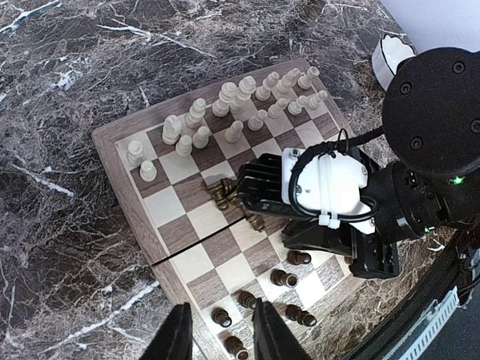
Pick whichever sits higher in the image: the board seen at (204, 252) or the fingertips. the board seen at (204, 252)
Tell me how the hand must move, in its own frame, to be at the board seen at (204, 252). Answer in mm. 14 left, 84 down, 132 forward
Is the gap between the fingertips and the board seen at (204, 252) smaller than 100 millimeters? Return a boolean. false
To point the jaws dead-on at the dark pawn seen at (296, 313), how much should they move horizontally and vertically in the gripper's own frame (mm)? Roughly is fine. 74 right, 138 down
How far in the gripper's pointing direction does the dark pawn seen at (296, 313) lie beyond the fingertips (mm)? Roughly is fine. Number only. 96
